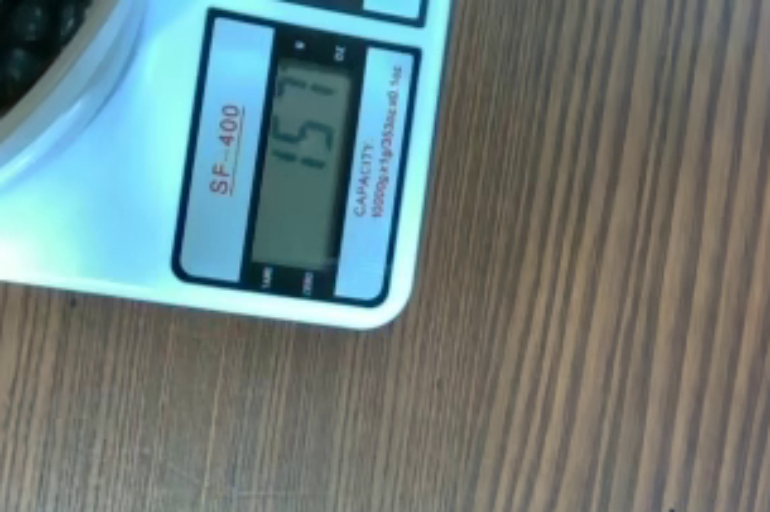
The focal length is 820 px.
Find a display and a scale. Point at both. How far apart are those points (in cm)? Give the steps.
Display: pixel (296, 215), depth ≈ 20.5 cm
Scale: pixel (231, 195), depth ≈ 20.2 cm
Offset across the image ≈ 1.7 cm
Depth offset = 20.5 - 20.2 = 0.3 cm
Straight-line distance = sqrt(offset across the image^2 + depth offset^2) = sqrt(1.7^2 + 0.3^2) = 1.7 cm
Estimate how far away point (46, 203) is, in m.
0.20
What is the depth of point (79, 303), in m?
0.22
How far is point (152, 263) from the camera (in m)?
0.20
